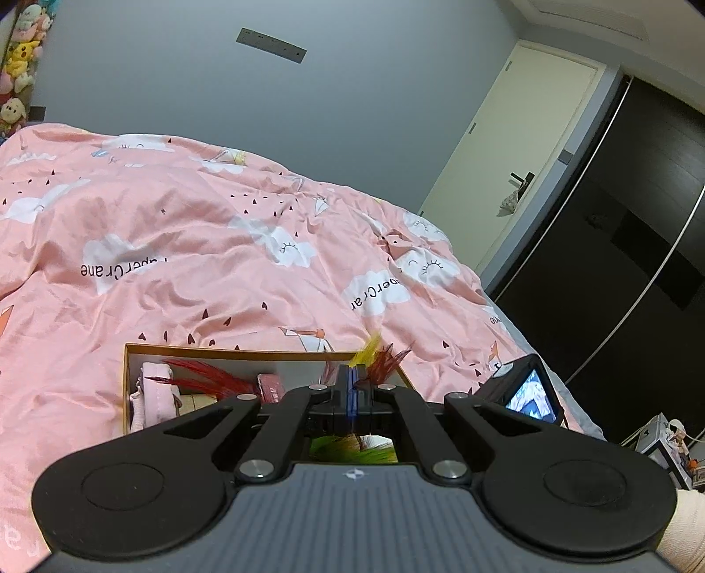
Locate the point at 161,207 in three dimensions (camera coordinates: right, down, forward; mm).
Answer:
(-340, -153, 498)

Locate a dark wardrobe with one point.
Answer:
[639,246]

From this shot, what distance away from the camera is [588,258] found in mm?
1684

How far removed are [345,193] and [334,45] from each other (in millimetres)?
1269

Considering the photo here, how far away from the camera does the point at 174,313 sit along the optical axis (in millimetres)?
422

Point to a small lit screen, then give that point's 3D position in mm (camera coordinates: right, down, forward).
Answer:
[531,395], at (120, 68, 192)

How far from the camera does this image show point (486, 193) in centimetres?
226.2

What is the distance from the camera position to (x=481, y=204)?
2.298 meters

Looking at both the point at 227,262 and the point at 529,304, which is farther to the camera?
the point at 529,304

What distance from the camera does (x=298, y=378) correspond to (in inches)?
13.69

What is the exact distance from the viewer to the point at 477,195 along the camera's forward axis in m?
2.328

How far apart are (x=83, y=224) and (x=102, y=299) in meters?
0.123

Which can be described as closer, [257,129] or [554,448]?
[554,448]

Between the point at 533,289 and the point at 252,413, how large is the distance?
2288 millimetres

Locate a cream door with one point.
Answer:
(520, 158)

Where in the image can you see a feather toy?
(379, 357)

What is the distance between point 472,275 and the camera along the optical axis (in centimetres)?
87.4

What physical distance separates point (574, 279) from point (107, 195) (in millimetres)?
2259

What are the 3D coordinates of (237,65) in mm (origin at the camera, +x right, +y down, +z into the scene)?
(-669, -1315, 1472)

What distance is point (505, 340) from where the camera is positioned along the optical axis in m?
0.710

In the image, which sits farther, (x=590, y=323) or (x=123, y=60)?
(x=590, y=323)
